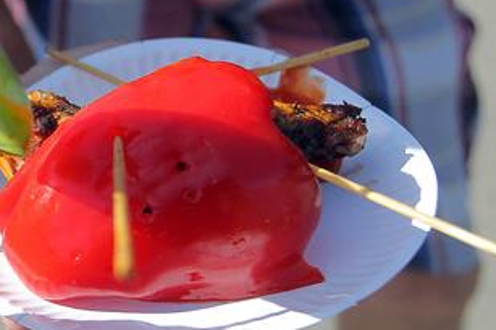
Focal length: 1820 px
[request] The length of the charred meat piece @ (290, 117) is what? (in millimeters) Leave out the unit.
[reply] 116
